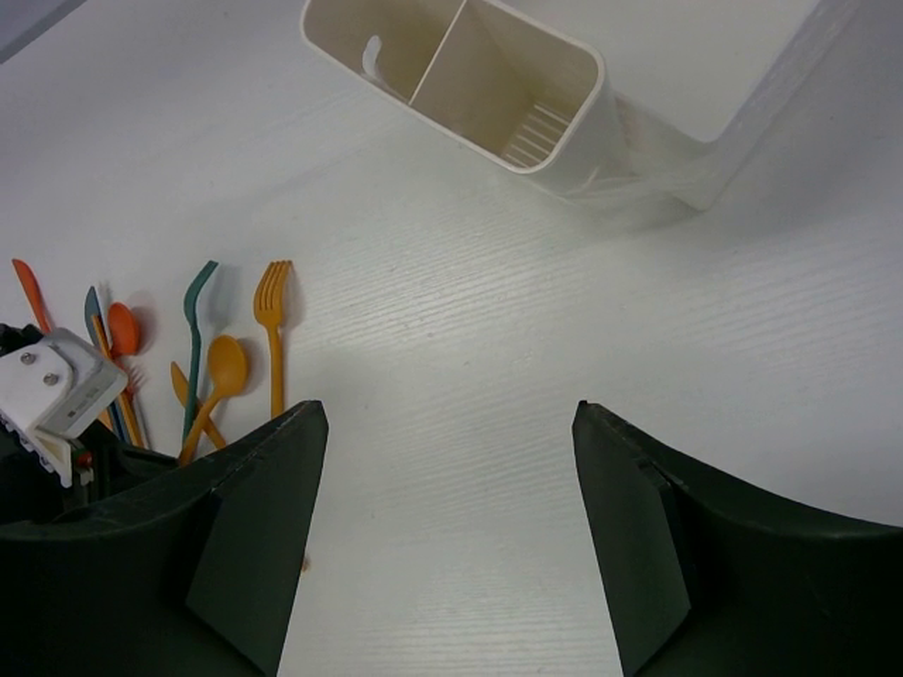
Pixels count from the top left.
Input: To move the teal spoon @ <205, 274> away from the middle of the image, do I slide it right or left?
[A] right
[B] left
Output: [B]
Input: If this image is rotated 90 degrees clockwise, would the teal spoon @ <205, 274> end up below or above the gripper?
[A] above
[B] below
Output: [A]
